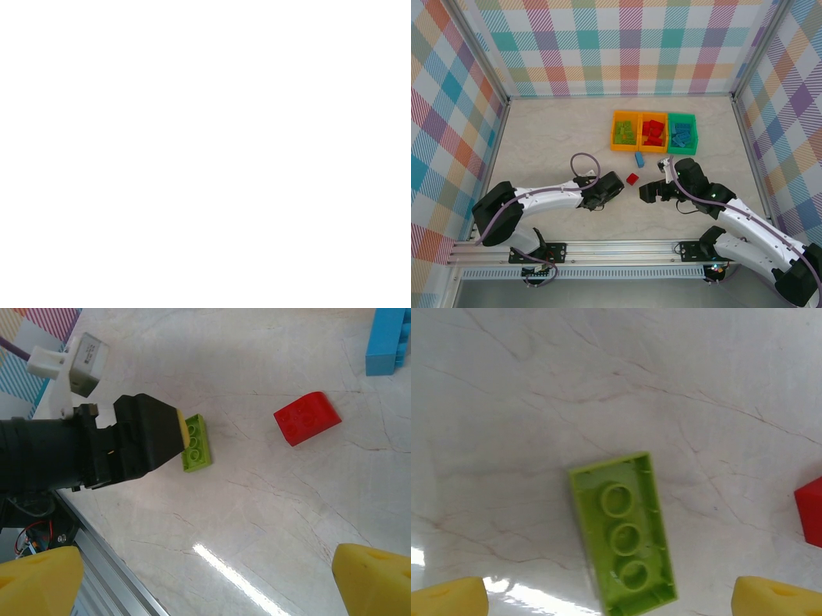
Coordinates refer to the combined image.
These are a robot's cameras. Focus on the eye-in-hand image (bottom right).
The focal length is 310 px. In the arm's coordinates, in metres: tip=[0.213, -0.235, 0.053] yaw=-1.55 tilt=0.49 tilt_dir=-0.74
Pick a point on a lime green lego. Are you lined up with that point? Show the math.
Lime green lego: pixel (623, 537)
Spot straight below the gripper: (578, 554)
Error right in the picture ~ 0.017 m
Error up in the picture ~ 0.009 m
Picture right, in the arm's axes = (cos(yaw), sin(yaw)) = (cos(-1.55), sin(-1.55)) = (0.021, -1.000)
Picture up, in the arm's axes = (-sin(yaw), cos(yaw)) = (1.000, 0.021)
Move = error right * picture right + error up * picture up = 0.017 * (0.021, -1.000) + 0.009 * (1.000, 0.021) = (0.009, -0.017) m
Goal = tip + move = (0.213, -0.235) + (0.009, -0.017) = (0.222, -0.252) m
Length of the move = sqrt(0.009**2 + (-0.017)**2) = 0.019 m
Lined up (within 0.02 m)? 0.019 < 0.02, so yes
